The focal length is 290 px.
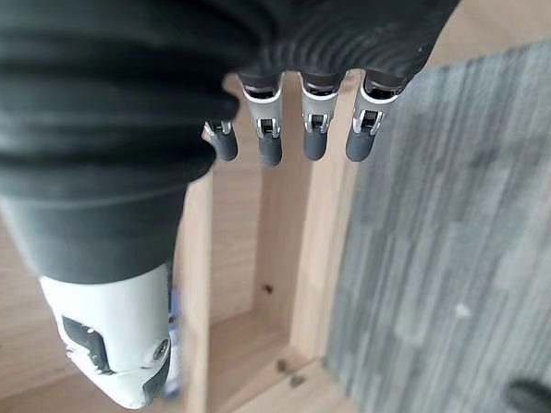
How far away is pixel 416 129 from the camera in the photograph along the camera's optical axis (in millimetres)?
692

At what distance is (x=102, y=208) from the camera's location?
4.6 centimetres

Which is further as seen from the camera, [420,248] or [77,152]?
[420,248]

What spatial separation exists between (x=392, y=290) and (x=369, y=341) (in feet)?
0.589

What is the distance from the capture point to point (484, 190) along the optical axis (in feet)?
1.962

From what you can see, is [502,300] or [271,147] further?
[502,300]

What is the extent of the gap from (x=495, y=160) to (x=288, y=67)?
2.146 ft

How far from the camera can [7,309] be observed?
0.582 meters

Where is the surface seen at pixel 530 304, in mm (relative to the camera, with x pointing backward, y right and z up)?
(-554, 471, -182)

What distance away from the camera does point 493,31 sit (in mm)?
459

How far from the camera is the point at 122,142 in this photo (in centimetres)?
4.5

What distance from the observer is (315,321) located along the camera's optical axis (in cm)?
88.1

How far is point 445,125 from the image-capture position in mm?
645

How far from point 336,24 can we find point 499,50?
2.123ft

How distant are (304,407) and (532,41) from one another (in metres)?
0.924

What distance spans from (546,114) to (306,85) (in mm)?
594

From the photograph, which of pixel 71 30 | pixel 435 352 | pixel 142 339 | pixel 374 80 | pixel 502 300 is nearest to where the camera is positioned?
pixel 71 30

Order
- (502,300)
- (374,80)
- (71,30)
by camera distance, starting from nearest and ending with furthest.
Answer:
(71,30) → (374,80) → (502,300)

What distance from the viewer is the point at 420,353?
0.719m

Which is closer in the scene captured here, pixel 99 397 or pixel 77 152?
pixel 77 152

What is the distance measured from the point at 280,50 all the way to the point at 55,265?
0.063 metres

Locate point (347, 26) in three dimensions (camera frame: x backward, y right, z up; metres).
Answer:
(-0.065, 0.015, 0.039)

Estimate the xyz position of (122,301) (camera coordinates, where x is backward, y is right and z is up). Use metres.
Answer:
(-0.054, -0.030, -0.019)
